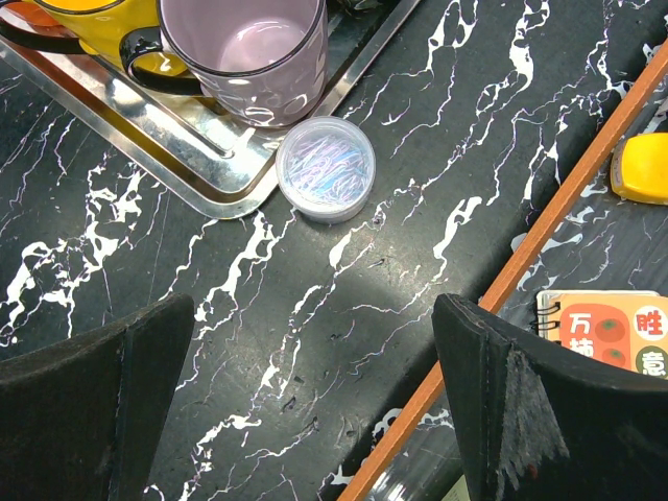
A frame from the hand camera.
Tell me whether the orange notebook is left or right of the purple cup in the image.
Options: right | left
right
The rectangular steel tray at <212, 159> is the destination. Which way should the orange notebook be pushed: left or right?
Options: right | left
left
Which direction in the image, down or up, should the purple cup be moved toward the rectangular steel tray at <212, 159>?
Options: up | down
down
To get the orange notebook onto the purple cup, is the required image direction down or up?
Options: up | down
up
